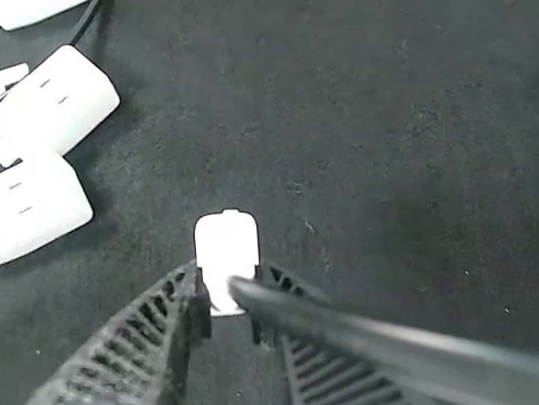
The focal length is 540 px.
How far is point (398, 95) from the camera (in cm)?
22.8
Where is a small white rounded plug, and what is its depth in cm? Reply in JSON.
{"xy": [227, 241], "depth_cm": 13.3}
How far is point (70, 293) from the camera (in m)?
0.216
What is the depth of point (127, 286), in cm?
21.4
